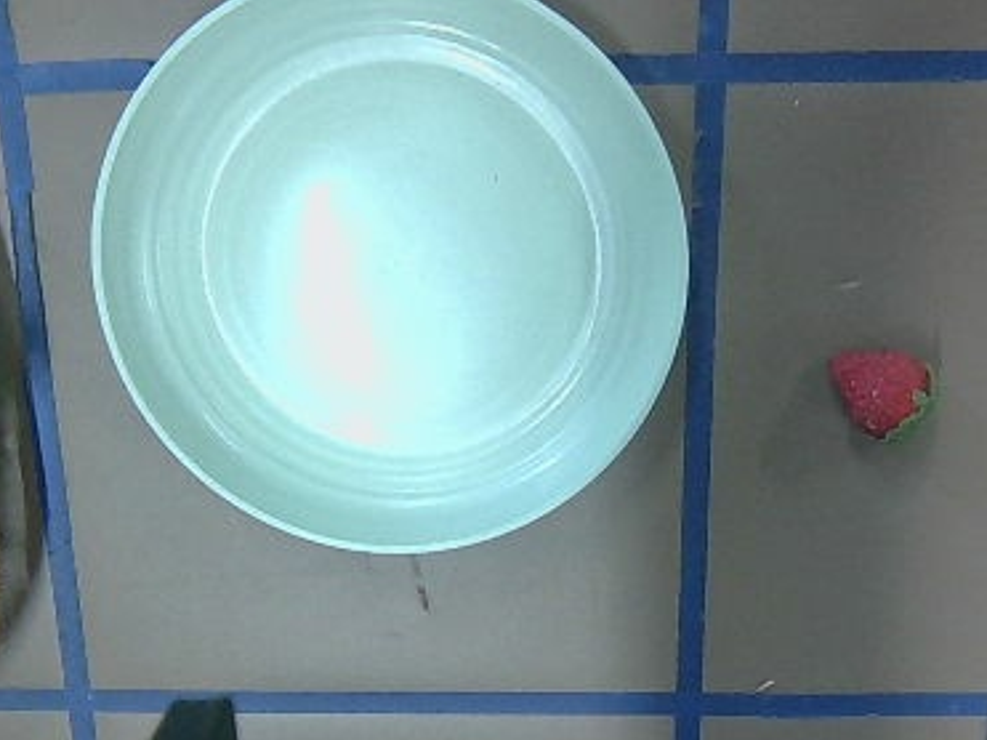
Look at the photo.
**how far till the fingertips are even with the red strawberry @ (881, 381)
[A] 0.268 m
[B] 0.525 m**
A

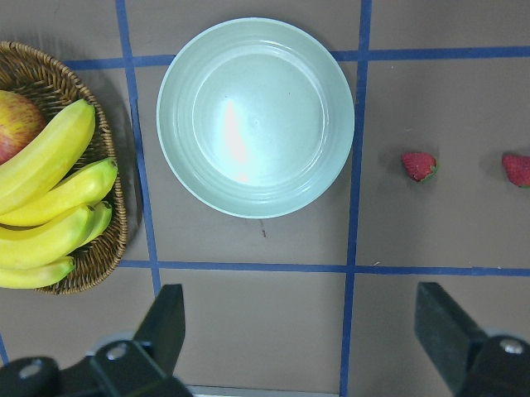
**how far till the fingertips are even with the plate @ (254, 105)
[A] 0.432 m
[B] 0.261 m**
B

